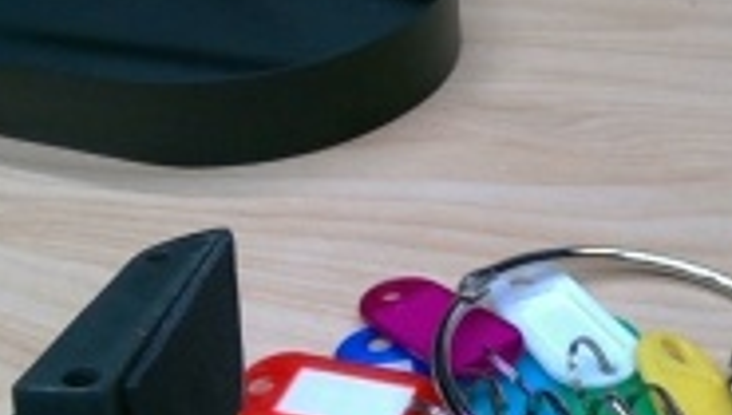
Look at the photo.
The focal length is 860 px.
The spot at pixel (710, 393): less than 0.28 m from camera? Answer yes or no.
Yes
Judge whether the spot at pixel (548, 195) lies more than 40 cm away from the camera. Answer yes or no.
No
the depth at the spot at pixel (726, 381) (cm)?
Roughly 16.9 cm from the viewpoint.
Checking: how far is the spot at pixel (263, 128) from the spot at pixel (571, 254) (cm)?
roughly 10.4 cm
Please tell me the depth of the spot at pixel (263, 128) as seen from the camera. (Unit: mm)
Looks like 265 mm.
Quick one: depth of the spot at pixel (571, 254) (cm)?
Approximately 21.3 cm.
